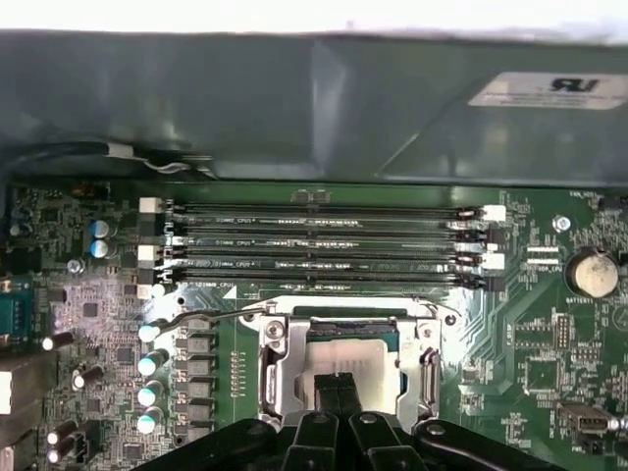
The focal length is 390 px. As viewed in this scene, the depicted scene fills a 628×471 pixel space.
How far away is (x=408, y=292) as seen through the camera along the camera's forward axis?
0.594 feet

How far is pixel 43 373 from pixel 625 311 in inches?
10.70

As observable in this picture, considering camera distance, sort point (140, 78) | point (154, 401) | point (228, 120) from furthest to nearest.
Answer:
point (154, 401) > point (228, 120) > point (140, 78)

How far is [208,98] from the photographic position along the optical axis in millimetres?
88

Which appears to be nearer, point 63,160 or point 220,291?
point 63,160

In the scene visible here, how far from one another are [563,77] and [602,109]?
0.077ft

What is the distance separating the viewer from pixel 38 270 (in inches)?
7.04

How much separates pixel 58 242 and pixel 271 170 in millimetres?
107

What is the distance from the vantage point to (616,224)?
183 millimetres

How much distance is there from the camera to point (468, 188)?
0.598 feet

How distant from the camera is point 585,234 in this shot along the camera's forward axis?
183 millimetres

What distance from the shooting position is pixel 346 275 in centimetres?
18.1

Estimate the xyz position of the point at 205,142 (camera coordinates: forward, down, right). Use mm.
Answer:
(130, -32, -36)

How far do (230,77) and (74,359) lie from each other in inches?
6.61

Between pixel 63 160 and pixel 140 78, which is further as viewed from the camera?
pixel 63 160

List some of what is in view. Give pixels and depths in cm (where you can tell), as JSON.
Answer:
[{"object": "cpu", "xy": [355, 355], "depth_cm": 17.7}, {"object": "coin battery", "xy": [593, 273], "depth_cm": 17.7}, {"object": "thin wire lever", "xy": [196, 316]}, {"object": "socket", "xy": [278, 368], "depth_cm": 17.0}]

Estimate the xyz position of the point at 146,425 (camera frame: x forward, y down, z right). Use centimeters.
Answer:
(17.3, 8.4, -7.4)

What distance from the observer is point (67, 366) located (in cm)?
18.1
